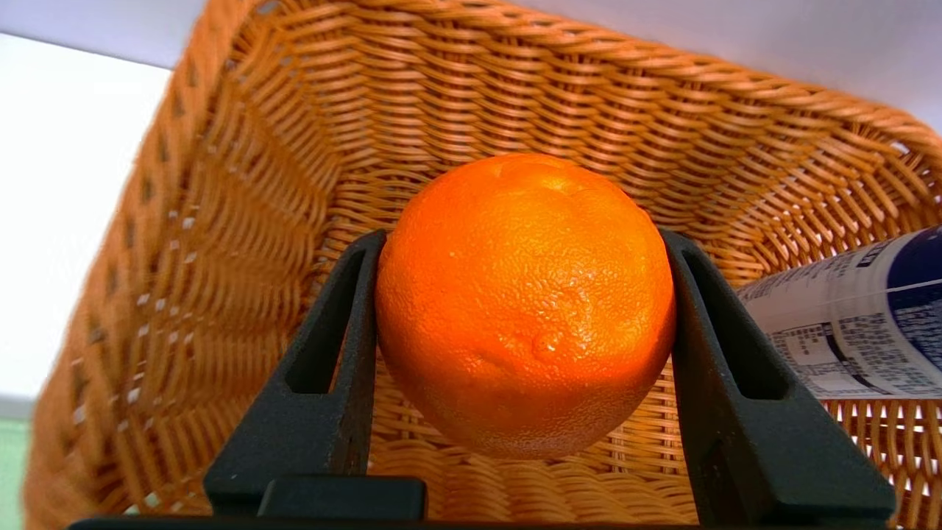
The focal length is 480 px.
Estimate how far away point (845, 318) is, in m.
0.141
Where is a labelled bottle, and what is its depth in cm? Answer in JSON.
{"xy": [854, 308], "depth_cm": 13.9}
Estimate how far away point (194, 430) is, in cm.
13.8
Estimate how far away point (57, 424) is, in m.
0.108
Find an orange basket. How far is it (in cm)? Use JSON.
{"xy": [220, 242], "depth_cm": 15.3}
